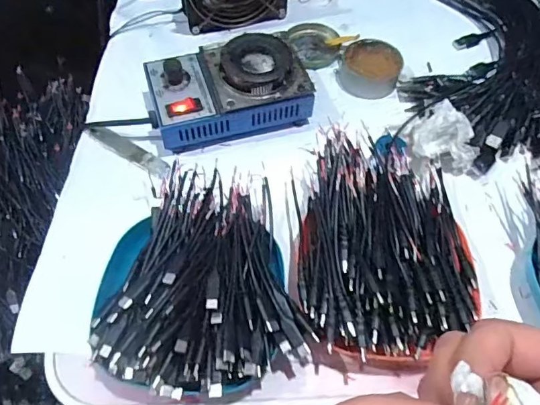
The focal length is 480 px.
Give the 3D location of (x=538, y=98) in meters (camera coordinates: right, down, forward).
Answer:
(0.270, -0.105, 0.489)

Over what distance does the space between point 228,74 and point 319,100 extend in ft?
0.360

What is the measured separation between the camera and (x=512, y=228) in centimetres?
43.4

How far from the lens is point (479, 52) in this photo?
549 mm

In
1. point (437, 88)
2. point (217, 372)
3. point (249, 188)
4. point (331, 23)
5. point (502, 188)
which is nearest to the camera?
point (217, 372)

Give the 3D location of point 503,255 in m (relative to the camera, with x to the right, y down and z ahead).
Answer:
(0.203, 0.046, 0.421)

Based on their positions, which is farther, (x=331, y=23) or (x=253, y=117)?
(x=331, y=23)

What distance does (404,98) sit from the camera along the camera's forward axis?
515 millimetres

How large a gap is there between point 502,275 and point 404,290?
12.6cm

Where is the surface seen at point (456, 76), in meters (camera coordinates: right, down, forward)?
(0.201, -0.136, 0.523)

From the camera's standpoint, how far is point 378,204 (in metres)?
0.377

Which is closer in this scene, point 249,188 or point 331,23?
point 249,188

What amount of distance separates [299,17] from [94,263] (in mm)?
370

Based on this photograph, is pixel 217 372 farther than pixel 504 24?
No

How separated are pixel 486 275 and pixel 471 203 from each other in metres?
0.071

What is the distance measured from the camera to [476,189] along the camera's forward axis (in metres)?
0.455

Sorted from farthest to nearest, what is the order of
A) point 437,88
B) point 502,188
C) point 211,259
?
1. point 437,88
2. point 502,188
3. point 211,259

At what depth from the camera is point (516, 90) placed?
49.5cm

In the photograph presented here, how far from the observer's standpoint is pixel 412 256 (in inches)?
13.97

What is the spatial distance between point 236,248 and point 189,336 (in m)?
0.078

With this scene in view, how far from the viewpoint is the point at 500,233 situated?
0.433m

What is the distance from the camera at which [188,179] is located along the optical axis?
0.398 meters

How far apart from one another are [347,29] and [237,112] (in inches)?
8.25
